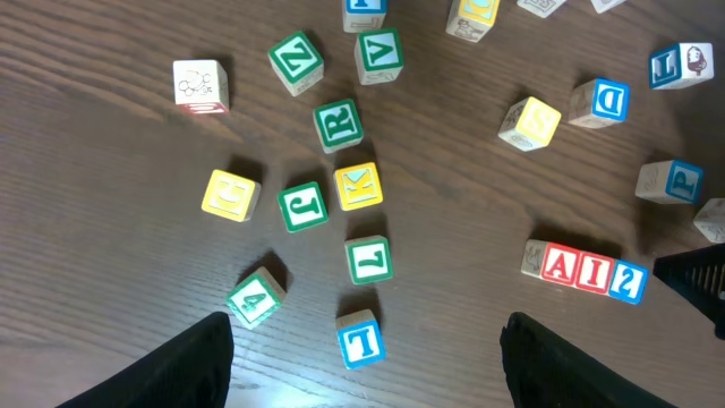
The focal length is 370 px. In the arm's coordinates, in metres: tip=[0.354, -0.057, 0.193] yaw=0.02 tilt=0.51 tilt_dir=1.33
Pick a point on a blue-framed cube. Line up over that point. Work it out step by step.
Blue-framed cube: pixel (630, 278)
Spot straight below the gripper: (327, 255)
Offset right in the image ≈ 0.241 m
Offset up in the image ≈ -0.017 m
Image right, in the arm's axes = (cos(yaw), sin(yaw)) = (cos(0.02), sin(0.02)) = (1.000, 0.020)
Image up, in the arm's axes = (-sin(yaw), cos(yaw)) = (-0.020, 1.000)
Move = offset right * image right + offset up * image up = 0.241 * (1.000, 0.020) + (-0.017) * (-0.020, 1.000) = (0.241, -0.012) m
New position = tip + move = (0.354, -0.057) + (0.241, -0.012) = (0.595, -0.069) m
Length of the move = sqrt(0.241^2 + (-0.012)^2) = 0.241 m
Already lined up (within 0.02 m)? 0.241 >= 0.02, so no
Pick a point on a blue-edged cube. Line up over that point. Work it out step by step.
Blue-edged cube: pixel (358, 329)
Spot straight below the gripper: (327, 255)
Offset right in the image ≈ 0.022 m
Offset up in the image ≈ -0.050 m
Image right, in the arm's axes = (cos(yaw), sin(yaw)) = (cos(0.02), sin(0.02)) = (1.000, 0.020)
Image up, in the arm's axes = (-sin(yaw), cos(yaw)) = (-0.020, 1.000)
Move = offset right * image right + offset up * image up = 0.022 * (1.000, 0.020) + (-0.050) * (-0.020, 1.000) = (0.023, -0.050) m
New position = tip + move = (0.354, -0.057) + (0.023, -0.050) = (0.377, -0.107) m
Length of the move = sqrt(0.023^2 + (-0.050)^2) = 0.055 m
Already lined up (within 0.02 m)? 0.055 >= 0.02, so no
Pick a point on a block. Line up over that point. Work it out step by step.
Block: pixel (298, 64)
Spot straight below the gripper: (327, 255)
Offset right in the image ≈ -0.023 m
Offset up in the image ≈ 0.140 m
Image right, in the arm's axes = (cos(yaw), sin(yaw)) = (cos(0.02), sin(0.02)) = (1.000, 0.020)
Image up, in the arm's axes = (-sin(yaw), cos(yaw)) = (-0.020, 1.000)
Move = offset right * image right + offset up * image up = -0.023 * (1.000, 0.020) + 0.140 * (-0.020, 1.000) = (-0.026, 0.140) m
New position = tip + move = (0.354, -0.057) + (-0.026, 0.140) = (0.328, 0.083) m
Length of the move = sqrt((-0.026)^2 + 0.140^2) = 0.142 m
Already lined up (within 0.02 m)? 0.142 >= 0.02, so no
